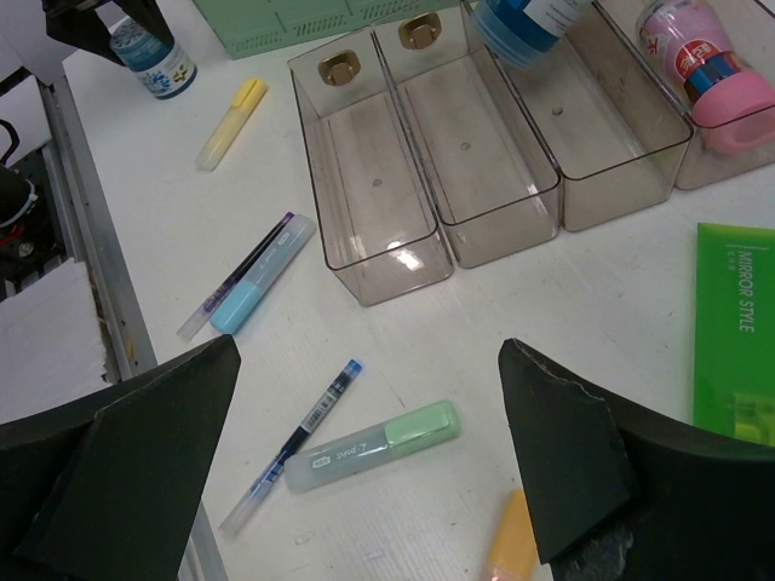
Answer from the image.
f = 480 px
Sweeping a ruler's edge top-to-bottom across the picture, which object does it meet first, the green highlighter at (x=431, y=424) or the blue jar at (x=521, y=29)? the blue jar
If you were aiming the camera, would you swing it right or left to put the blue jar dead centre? right
